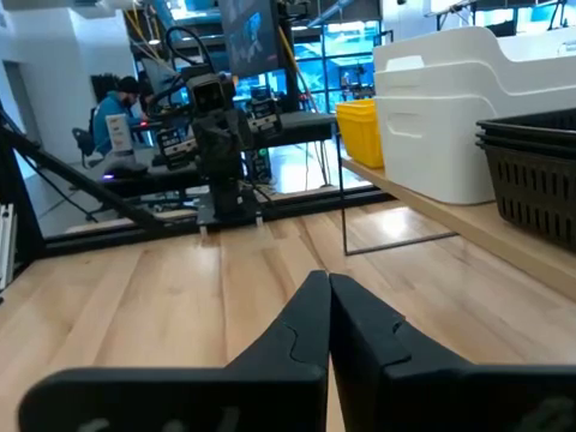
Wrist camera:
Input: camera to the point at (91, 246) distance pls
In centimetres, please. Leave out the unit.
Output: 71.3
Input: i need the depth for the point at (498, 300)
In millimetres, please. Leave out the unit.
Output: 427
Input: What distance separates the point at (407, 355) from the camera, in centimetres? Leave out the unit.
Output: 6.1
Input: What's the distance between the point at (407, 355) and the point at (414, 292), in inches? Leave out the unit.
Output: 16.7
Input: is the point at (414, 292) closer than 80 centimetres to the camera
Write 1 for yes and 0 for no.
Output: 1
